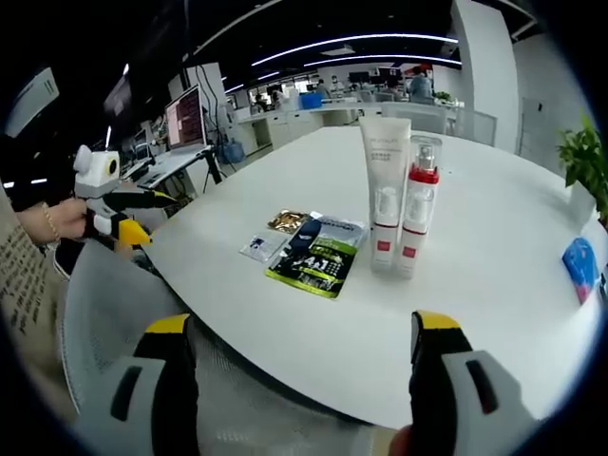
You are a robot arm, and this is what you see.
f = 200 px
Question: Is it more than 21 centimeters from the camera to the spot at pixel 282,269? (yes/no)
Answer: Yes

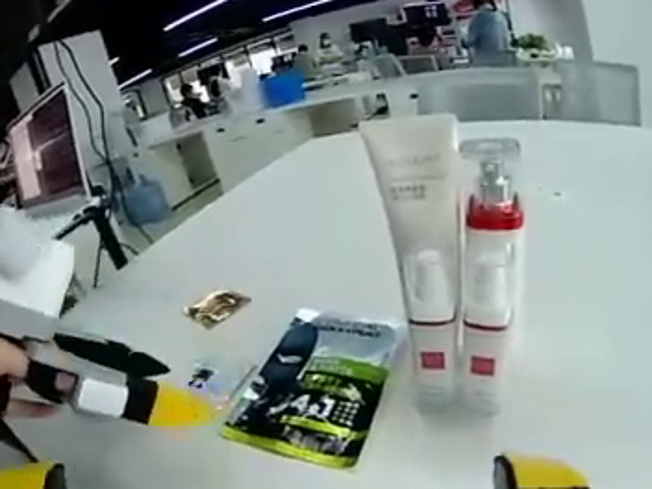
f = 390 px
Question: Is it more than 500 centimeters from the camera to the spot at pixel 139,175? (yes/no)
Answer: No

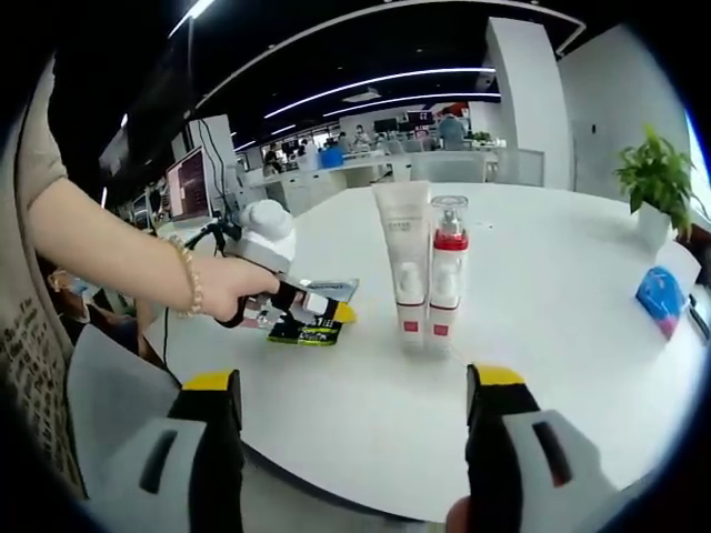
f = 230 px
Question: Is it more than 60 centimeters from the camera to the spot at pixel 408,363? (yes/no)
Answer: No

